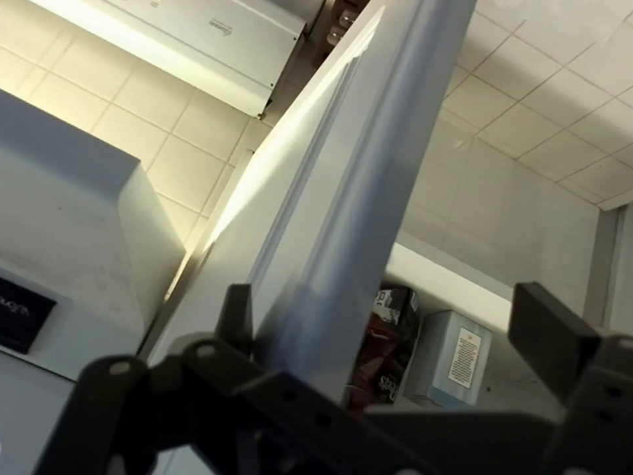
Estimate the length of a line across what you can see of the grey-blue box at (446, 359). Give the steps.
Actual size ~ 9.8 cm
Endpoints: (416, 350), (483, 371)
Size in the image = sqrt((483 - 416)**2 + (371 - 350)**2) = 70 px
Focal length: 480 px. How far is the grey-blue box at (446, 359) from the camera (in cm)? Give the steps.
Depth = focal length * actual size / size in the image = 480 * 9.8 / 70 = 67.2 cm
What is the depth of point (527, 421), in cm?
9.3
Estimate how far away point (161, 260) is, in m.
0.438
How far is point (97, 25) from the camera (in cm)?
78.3
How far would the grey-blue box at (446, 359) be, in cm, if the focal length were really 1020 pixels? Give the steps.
Depth = focal length * actual size / size in the image = 1020 * 9.8 / 70 = 142.8 cm
